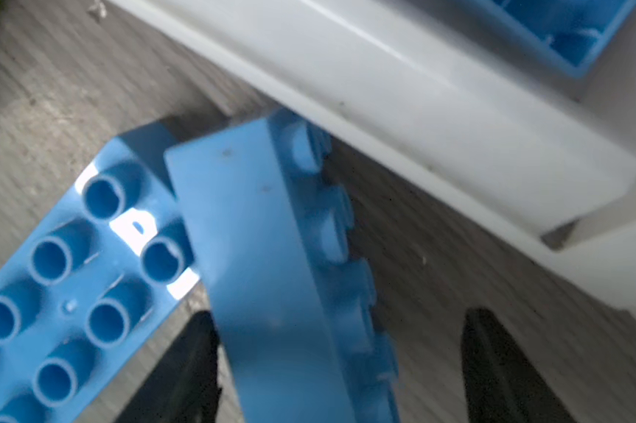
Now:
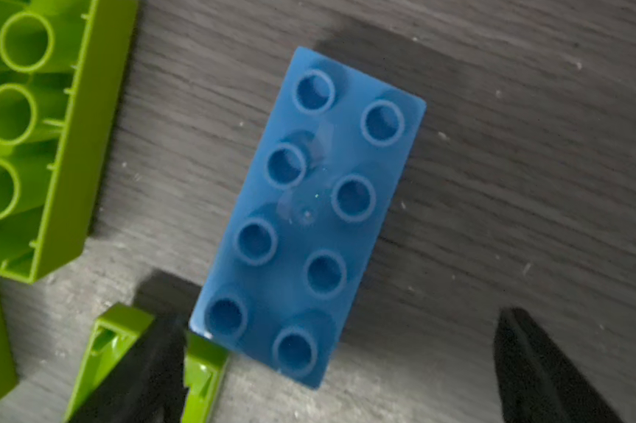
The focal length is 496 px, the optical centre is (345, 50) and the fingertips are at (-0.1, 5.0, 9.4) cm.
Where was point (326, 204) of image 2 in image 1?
[77, 317]
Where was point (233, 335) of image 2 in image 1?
out of view
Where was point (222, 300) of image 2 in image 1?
out of view
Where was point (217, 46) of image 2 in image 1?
[69, 74]
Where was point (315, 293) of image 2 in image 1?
[41, 396]
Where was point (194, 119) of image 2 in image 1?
[23, 136]
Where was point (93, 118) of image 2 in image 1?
out of view
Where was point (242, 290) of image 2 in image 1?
out of view
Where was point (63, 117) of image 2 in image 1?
out of view
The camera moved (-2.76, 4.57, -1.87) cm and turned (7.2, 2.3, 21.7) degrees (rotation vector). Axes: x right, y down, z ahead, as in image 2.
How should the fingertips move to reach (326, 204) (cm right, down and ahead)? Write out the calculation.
In image 1: (77, 317)
Lens distortion: small
Corrected for the turn = (77, 317) rotated by (-7.2, -2.3, -21.7) degrees = (169, 506)
Parallax in y = 506 − 204 = 302 px
Pixels from centre = 506 − 50 = 456 px
Depth = (focal length × move down − pixels from centre × move ahead) / parallax = (496 × 4.57 − 456 × (-1.87)) / 302 = (2266.72 − (-852.72)) / 302 = 3119.44 / 302 = 10.3 cm
Right of the camera ≈ -0.4 cm
Down from the camera ≈ 3.0 cm
Offset = (right, down, depth) − fingertips = (-0.4, 3.0, 10.3) − (-0.1, 5.0, 9.4) = (-0.3, -2.0, 0.9) cm
Between the fingers? no
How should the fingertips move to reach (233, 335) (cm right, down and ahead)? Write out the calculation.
In image 1: out of view, so can't triangulate
Depth by eye ≈ 10.4 cm
Right of the camera ≈ -2.3 cm
Down from the camera ≈ 5.6 cm
Offset = (right, down, depth) − fingertips = (-2.3, 5.6, 10.4) − (-0.1, 5.0, 9.4) = (-2.2, 0.6, 1.0) cm
Between the fingers? maybe
